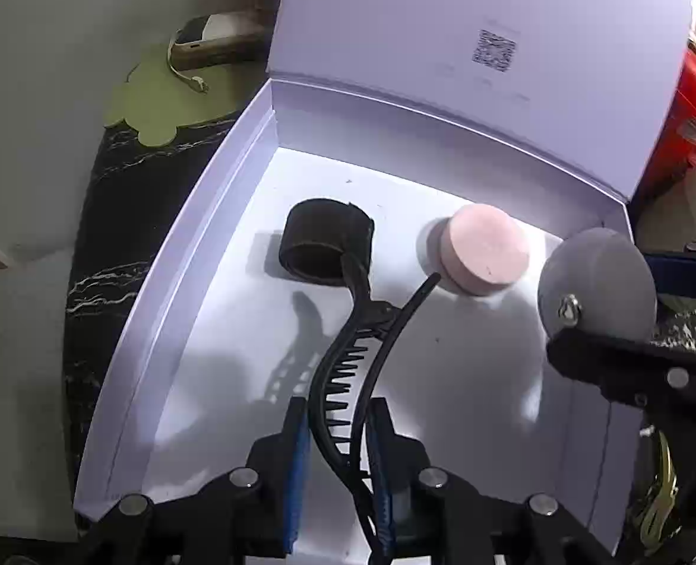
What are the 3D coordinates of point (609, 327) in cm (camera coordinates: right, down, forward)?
(8.4, 1.3, 9.5)

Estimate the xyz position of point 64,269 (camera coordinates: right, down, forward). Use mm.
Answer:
(-219, -15, 220)

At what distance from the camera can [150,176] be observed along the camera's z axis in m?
0.213

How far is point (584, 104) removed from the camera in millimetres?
151

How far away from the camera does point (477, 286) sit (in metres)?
0.186

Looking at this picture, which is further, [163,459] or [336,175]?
[336,175]

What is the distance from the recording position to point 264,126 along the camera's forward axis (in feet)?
0.624

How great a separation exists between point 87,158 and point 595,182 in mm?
409

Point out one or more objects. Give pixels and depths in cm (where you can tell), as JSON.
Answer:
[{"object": "green coaster", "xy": [160, 102], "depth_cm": 24.0}, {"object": "grey round case", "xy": [597, 292], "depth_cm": 9.9}, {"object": "black hair clip", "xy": [350, 363]}, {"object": "black band roll", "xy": [326, 241]}, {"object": "open lilac box", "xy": [154, 310], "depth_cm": 13.3}, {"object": "pink round puff", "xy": [484, 256], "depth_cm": 18.4}]

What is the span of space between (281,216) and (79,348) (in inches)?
5.60

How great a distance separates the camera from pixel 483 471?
160mm

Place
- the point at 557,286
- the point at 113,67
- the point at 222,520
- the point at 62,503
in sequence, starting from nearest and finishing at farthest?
the point at 222,520 < the point at 557,286 < the point at 62,503 < the point at 113,67

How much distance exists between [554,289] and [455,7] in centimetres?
14.4

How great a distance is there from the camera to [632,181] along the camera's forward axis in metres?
0.166

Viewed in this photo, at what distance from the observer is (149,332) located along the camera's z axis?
131 millimetres

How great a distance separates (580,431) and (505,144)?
163mm

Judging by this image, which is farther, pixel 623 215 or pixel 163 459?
pixel 623 215

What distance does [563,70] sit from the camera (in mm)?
144
